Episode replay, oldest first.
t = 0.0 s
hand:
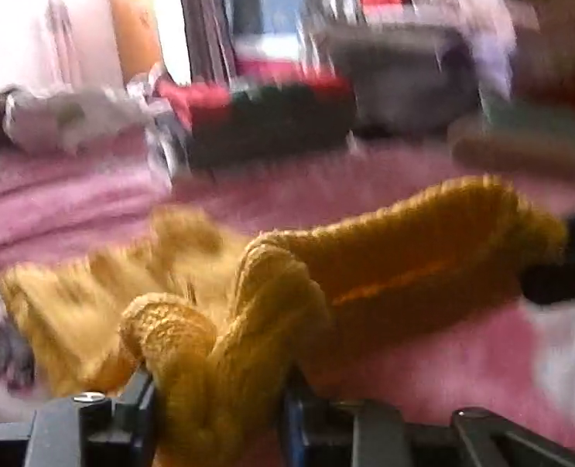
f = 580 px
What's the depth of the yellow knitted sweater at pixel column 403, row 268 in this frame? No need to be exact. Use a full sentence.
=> The scene depth at the yellow knitted sweater at pixel column 403, row 268 is 172 mm.
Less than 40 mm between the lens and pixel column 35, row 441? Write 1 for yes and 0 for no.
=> 0
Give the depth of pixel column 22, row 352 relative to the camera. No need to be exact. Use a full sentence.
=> The distance between the lens and pixel column 22, row 352 is 363 mm.
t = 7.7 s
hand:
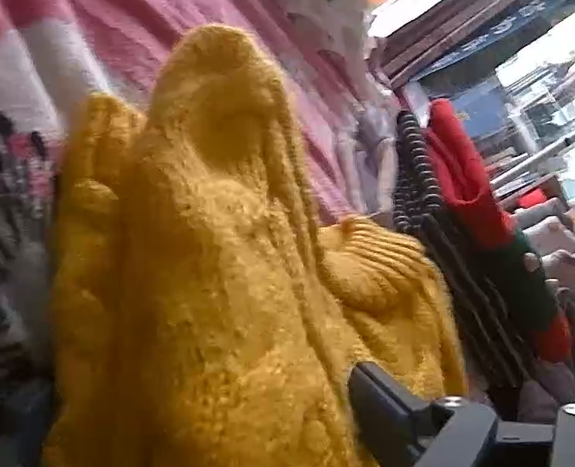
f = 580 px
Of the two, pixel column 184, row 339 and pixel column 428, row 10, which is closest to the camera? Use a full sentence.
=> Between pixel column 184, row 339 and pixel column 428, row 10, the lens is nearest to pixel column 184, row 339.
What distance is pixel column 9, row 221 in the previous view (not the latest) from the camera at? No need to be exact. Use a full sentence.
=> The z-distance from the camera to pixel column 9, row 221 in the previous view (not the latest) is 604 mm.
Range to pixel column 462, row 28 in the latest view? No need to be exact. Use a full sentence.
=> The camera sees pixel column 462, row 28 in the latest view at a depth of 2144 mm.
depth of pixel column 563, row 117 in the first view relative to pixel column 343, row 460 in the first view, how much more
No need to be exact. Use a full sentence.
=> Depth-wise, pixel column 563, row 117 in the first view exceeds pixel column 343, row 460 in the first view by 471 mm.
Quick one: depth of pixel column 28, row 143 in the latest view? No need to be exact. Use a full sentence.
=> The range from the camera to pixel column 28, row 143 in the latest view is 163 mm.
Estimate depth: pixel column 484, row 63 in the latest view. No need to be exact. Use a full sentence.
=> In camera coordinates, pixel column 484, row 63 in the latest view has a depth of 2106 mm.
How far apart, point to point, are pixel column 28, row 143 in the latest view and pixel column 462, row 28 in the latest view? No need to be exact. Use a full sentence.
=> The segment joining pixel column 28, row 143 in the latest view and pixel column 462, row 28 in the latest view has a length of 2275 mm.
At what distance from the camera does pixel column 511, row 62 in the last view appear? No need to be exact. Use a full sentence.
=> Pixel column 511, row 62 in the last view is at a depth of 2091 mm.
